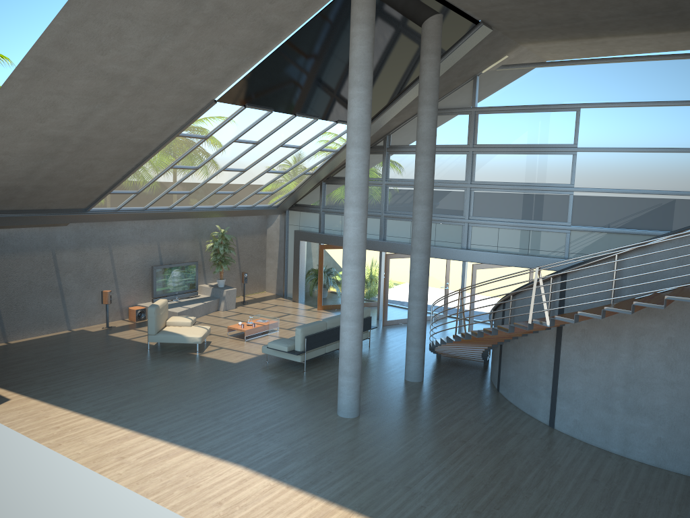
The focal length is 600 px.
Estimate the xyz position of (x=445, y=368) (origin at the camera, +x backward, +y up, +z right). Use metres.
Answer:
(-12.68, -2.32, 2.12)

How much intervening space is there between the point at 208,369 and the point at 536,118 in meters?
9.26

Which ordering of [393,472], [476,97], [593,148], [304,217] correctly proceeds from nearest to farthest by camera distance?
[393,472], [593,148], [476,97], [304,217]

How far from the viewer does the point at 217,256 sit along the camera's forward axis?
57.6ft

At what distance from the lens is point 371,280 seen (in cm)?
1859

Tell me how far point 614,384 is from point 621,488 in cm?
155

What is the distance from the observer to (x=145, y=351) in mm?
13141

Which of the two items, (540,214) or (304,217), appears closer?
(540,214)

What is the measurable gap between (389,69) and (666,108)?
233 inches

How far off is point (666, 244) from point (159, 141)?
8.98m

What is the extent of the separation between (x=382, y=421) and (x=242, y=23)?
6598 millimetres

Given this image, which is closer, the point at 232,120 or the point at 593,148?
the point at 232,120

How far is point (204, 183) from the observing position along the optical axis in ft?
47.6

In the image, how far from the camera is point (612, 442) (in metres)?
8.88

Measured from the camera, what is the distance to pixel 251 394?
35.3ft

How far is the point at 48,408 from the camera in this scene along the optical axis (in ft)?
32.2

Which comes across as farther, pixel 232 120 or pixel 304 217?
pixel 304 217

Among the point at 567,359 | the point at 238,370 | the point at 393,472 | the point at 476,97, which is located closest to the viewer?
the point at 393,472

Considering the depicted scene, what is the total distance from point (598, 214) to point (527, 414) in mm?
5489

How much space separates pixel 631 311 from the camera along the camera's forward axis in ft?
24.4

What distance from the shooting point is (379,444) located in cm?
891

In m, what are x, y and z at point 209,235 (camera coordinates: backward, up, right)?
(-18.16, 0.73, -4.13)

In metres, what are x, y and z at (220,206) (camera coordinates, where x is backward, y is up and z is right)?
(-16.67, 1.48, -3.49)
